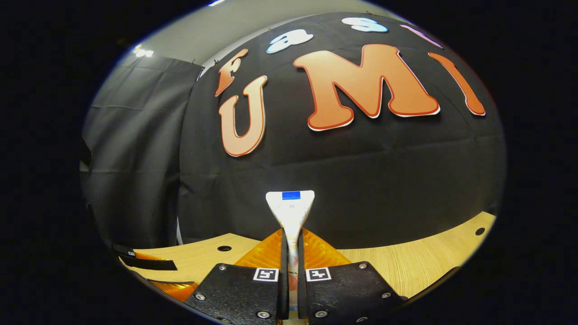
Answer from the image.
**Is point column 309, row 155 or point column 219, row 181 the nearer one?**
point column 309, row 155

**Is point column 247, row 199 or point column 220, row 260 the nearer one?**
point column 220, row 260

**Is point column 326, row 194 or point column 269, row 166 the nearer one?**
point column 326, row 194

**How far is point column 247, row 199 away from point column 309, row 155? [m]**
0.278 m

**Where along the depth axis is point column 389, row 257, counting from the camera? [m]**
0.220 m

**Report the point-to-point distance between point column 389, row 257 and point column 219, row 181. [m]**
0.662 m

